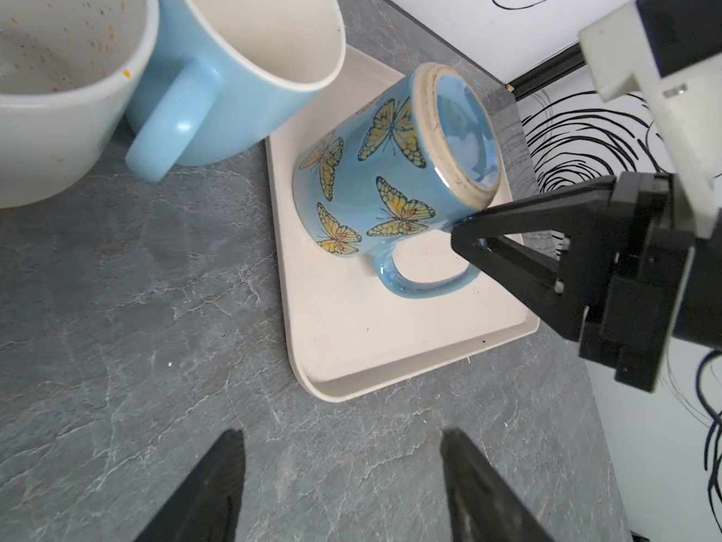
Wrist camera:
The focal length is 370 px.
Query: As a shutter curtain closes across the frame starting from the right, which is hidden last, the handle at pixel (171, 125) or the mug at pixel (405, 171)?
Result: the handle
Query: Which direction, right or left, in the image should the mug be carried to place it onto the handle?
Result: left
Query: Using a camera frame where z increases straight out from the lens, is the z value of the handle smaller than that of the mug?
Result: yes
